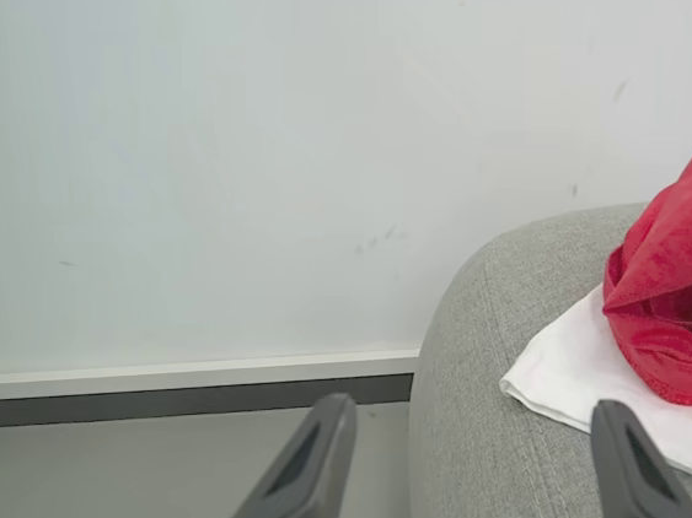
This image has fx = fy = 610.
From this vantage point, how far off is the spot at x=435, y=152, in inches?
It's 22.1 inches away.
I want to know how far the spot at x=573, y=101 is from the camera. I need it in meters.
It's about 0.532 meters away.
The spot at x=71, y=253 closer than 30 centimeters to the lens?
no
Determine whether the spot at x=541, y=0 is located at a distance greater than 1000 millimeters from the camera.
no
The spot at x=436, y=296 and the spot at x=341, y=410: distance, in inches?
roughly 21.2 inches
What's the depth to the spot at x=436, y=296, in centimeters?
Its depth is about 62.9 centimeters.
